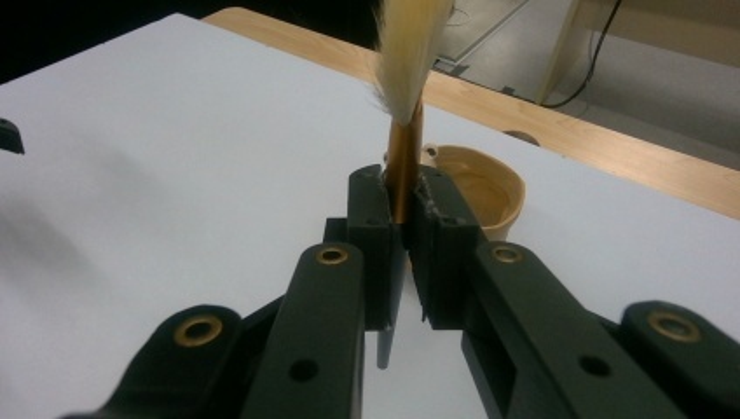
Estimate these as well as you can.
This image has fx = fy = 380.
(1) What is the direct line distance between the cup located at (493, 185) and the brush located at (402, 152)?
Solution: 18.2 cm
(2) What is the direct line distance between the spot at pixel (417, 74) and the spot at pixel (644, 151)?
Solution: 42.7 cm
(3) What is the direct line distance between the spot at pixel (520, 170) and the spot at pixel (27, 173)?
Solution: 47.4 cm
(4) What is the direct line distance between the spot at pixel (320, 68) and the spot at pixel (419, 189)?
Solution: 42.2 cm
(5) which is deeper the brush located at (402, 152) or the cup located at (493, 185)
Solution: The cup
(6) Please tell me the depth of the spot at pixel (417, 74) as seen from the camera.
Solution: 8.6 cm
